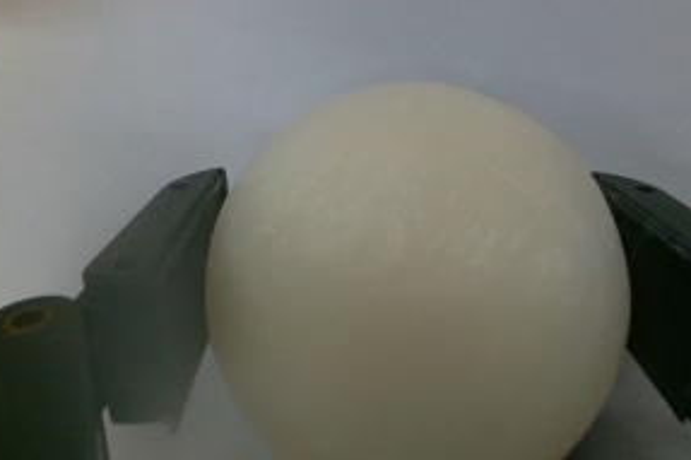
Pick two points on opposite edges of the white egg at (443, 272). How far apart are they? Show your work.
Actual size ~ 6.3 cm
Edge pixels: (208, 272), (624, 272)
Size in the image = 624 - 208 = 416 px
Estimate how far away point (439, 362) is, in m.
0.069
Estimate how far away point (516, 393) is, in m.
0.069
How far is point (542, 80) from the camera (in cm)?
12.2
